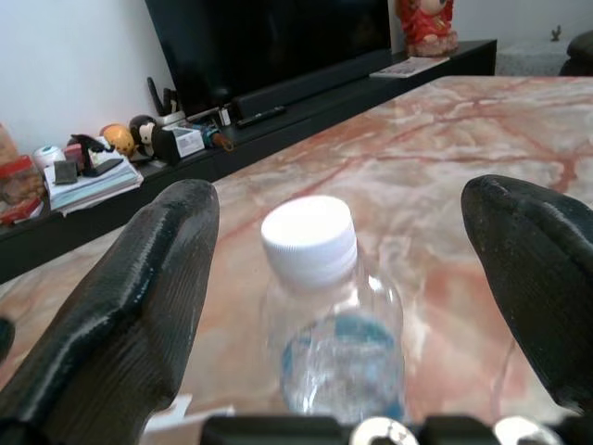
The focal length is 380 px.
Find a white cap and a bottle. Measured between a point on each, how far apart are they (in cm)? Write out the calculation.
White cap: pixel (308, 235), depth ≈ 10.8 cm
Bottle: pixel (332, 310), depth ≈ 11.7 cm
Gap in the image plane ≈ 2.5 cm
Depth gap = 11.7 - 10.8 = 0.9 cm
Distance = √(gap in the image plane² + depth gap²) = √(2.5² + 0.9²) = 2.7 cm
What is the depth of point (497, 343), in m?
0.208
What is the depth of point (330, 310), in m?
0.117
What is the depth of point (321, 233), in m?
0.109
